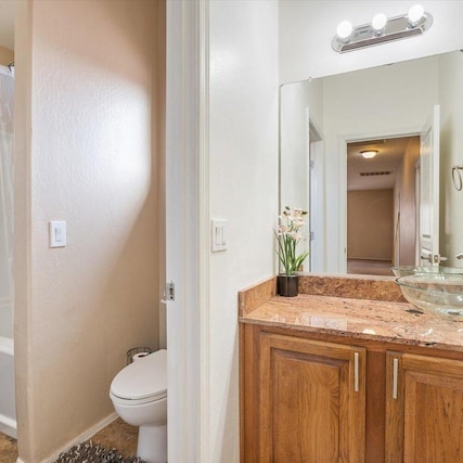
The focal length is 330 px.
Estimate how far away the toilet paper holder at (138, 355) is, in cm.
215.0
